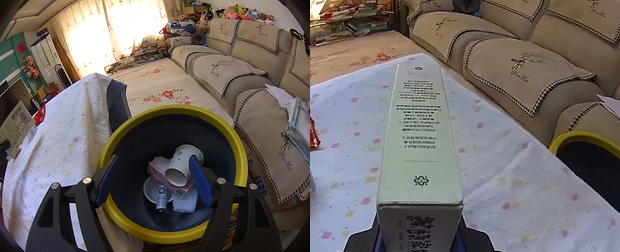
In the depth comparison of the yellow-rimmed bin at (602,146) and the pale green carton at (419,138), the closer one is the pale green carton.
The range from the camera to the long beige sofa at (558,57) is 1.333 m.
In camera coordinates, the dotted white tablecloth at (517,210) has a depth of 0.223 m.
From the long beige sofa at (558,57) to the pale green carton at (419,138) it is 1.423 m.
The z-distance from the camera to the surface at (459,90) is 0.342 m.
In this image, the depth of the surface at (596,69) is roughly 1.302 m.
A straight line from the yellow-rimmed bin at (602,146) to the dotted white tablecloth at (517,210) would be 0.312 m long.
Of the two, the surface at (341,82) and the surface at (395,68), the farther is the surface at (395,68).
